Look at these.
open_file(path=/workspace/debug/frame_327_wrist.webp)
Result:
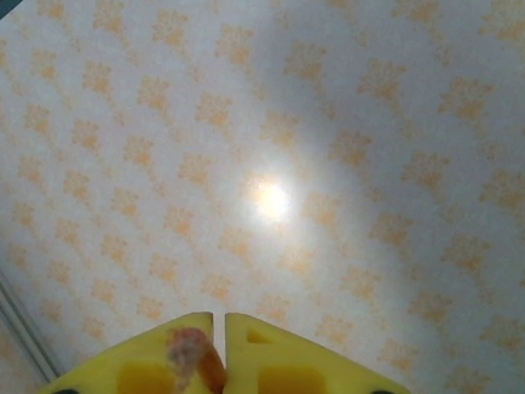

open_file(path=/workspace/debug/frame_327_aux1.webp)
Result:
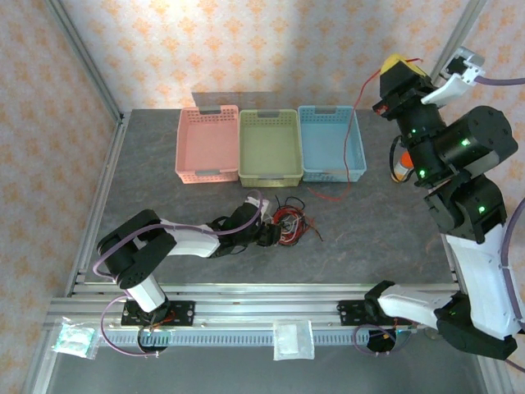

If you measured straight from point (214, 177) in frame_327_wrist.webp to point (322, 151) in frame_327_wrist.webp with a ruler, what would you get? 16.2 cm
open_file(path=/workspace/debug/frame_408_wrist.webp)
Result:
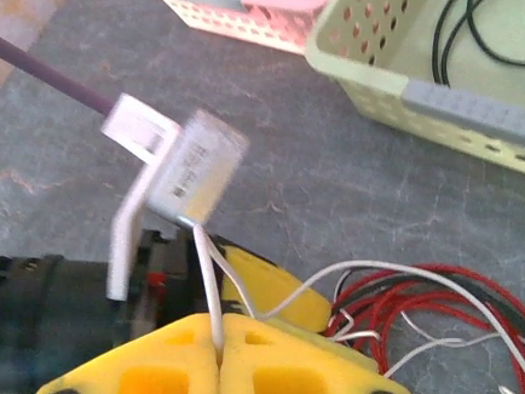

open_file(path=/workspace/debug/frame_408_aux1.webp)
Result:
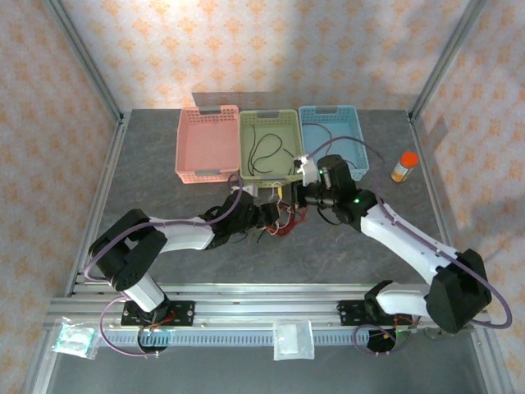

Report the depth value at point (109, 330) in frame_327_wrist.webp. 86.6 cm
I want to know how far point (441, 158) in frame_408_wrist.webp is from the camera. 29.0 cm
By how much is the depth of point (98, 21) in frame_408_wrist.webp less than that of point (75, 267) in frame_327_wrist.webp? 31.2 cm
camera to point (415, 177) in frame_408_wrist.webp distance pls 29.2 cm
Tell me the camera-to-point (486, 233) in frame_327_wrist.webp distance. 60.9 cm
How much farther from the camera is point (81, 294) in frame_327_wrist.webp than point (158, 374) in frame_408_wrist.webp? 78.2 cm
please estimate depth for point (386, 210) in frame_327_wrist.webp 63.3 cm
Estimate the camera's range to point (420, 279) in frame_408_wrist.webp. 26.3 cm
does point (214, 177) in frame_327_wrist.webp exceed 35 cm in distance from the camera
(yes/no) yes
